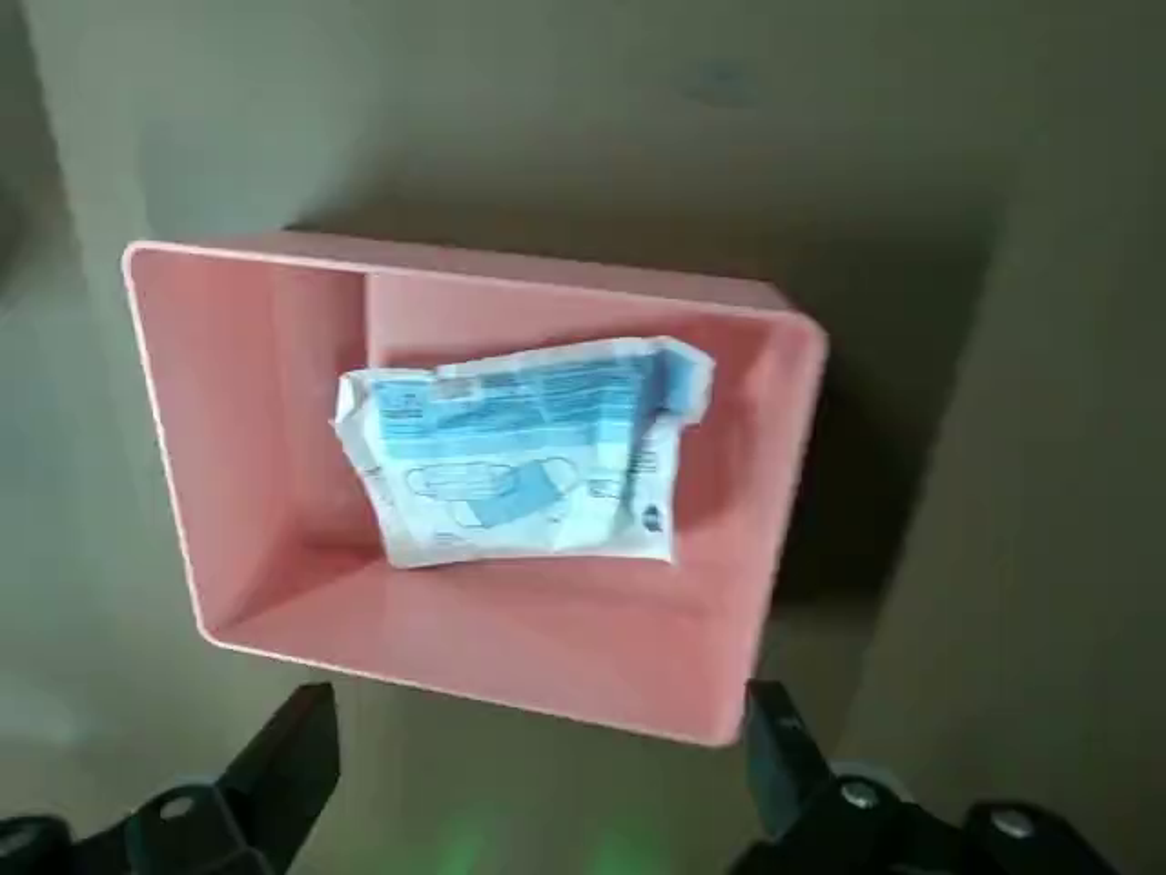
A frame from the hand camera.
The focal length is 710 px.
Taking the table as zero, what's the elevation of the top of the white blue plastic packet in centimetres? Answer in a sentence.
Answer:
It reaches 4 centimetres.
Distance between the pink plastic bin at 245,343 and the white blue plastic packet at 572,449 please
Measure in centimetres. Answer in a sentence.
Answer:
They're about 20 centimetres apart.
